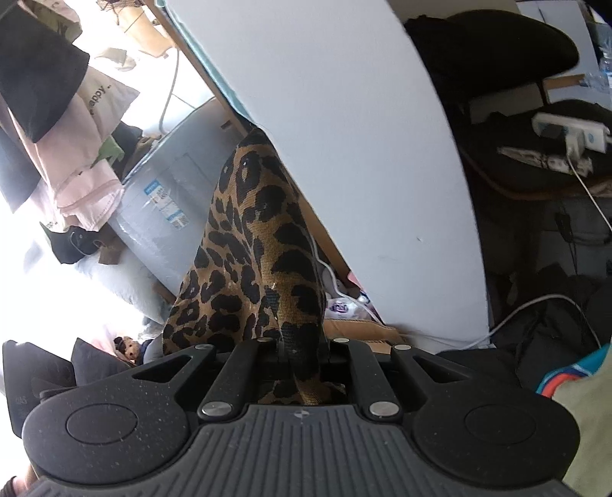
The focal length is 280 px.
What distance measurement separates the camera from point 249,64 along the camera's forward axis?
0.320 metres

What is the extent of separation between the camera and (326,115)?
13.58 inches

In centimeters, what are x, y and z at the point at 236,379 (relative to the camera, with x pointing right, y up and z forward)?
(-1.7, -3.3, 6.9)

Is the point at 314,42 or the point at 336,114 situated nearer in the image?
the point at 314,42

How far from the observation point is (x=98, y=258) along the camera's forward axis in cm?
92.2

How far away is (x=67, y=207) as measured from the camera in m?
0.534

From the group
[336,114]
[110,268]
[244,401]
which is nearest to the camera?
[244,401]

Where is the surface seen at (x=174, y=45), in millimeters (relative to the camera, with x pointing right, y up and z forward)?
(-415, 693, 655)

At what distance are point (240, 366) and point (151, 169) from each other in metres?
0.724

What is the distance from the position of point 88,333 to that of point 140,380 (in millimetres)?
1298

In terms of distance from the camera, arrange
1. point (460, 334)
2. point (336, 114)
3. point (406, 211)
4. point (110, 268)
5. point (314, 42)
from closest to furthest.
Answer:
point (314, 42) → point (336, 114) → point (406, 211) → point (460, 334) → point (110, 268)

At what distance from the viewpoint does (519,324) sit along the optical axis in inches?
19.18

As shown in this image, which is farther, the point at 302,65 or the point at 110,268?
the point at 110,268

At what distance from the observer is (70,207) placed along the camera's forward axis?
0.543 meters

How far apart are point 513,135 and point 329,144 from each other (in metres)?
0.469

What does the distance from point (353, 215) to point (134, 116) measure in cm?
105.5

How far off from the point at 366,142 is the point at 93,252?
107.4 cm

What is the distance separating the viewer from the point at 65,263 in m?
0.882

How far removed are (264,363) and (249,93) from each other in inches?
15.14

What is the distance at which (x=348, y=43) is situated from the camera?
10.52 inches

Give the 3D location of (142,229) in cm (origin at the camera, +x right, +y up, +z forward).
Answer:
(-49.9, 8.9, 78.0)

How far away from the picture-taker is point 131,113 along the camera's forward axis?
902 millimetres

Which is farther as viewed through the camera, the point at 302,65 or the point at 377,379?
the point at 302,65
